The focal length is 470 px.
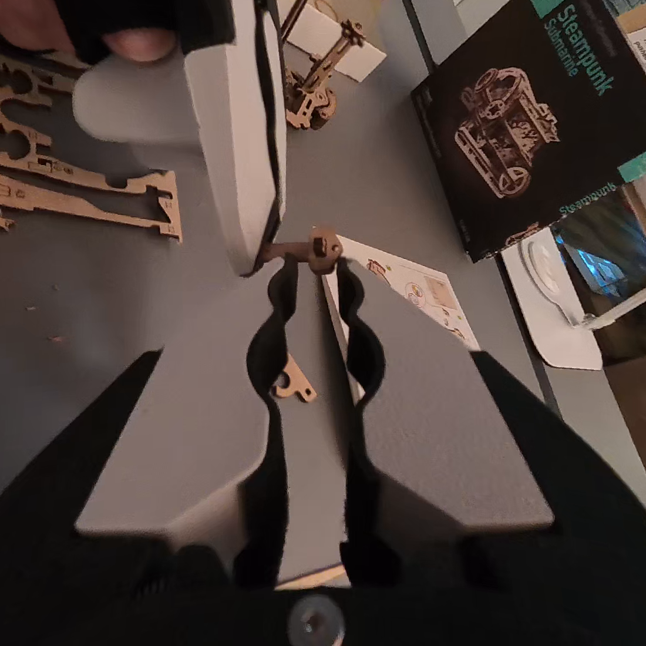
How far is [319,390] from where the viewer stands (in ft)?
0.810

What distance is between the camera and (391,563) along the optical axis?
0.217 meters

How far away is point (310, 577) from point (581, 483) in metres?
0.161

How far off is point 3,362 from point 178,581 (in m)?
0.135

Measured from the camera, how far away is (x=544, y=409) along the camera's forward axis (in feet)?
0.271

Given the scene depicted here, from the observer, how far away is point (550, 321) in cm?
48.1

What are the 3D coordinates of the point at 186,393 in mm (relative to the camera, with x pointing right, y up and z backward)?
(-24, -12, -86)

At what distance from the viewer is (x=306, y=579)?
0.202 m

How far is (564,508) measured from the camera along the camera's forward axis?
0.067 meters

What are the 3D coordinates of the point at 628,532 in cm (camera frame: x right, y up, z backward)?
(4.1, -2.7, -6.4)

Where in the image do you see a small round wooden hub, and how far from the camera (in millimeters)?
[322,249], 148 millimeters

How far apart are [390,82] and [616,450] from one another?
429 mm

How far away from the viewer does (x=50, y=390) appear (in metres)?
0.165

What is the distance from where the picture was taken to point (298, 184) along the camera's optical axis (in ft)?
0.982

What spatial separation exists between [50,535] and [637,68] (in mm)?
417
